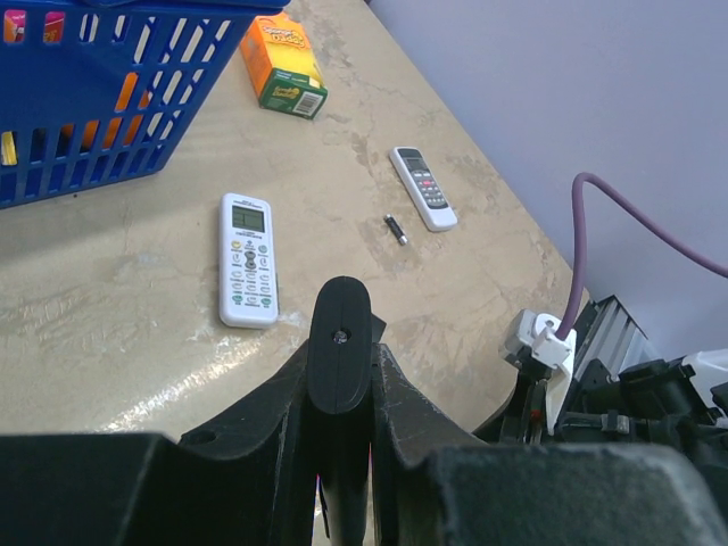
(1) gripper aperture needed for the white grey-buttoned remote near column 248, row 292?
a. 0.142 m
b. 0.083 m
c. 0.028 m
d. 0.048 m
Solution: d. 0.048 m
